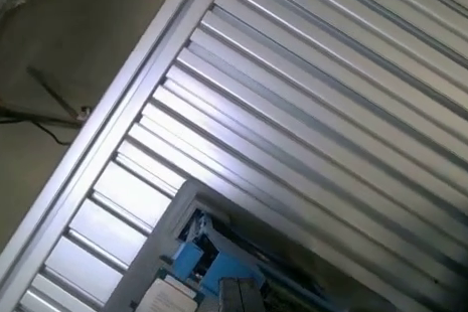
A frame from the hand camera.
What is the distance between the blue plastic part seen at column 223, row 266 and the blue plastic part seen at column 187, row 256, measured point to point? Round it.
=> 2 cm
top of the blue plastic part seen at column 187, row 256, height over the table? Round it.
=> 16 cm
